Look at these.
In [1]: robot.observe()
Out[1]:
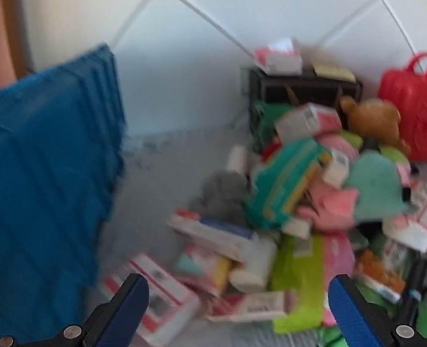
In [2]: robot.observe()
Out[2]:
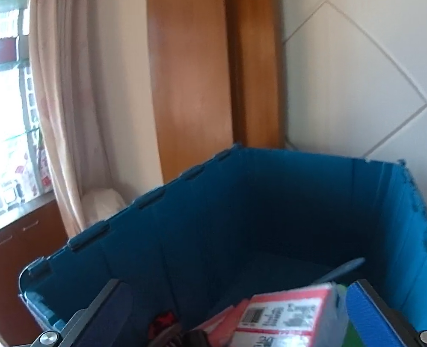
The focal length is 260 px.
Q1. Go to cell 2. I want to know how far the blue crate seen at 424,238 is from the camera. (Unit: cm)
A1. about 21.7 centimetres

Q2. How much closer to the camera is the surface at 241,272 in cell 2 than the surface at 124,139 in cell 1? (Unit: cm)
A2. 14.5 centimetres

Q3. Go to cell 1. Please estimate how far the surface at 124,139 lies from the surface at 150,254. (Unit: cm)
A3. about 46.3 centimetres

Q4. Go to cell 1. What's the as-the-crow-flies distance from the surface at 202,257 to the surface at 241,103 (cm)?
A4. about 51.4 centimetres

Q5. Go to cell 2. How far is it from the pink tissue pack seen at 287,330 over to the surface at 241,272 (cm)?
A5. about 45.0 centimetres

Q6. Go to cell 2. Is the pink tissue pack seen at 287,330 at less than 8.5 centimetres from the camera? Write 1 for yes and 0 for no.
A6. 0

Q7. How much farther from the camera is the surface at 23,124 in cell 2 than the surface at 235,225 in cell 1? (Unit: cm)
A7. 80.7 centimetres

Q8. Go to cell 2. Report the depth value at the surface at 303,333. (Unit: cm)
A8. about 17.7 centimetres

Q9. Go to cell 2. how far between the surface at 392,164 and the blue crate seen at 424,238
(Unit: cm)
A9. about 31.7 centimetres

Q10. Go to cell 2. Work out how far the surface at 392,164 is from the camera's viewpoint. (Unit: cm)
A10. about 47.9 centimetres

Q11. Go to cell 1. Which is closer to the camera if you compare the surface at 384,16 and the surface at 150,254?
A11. the surface at 150,254

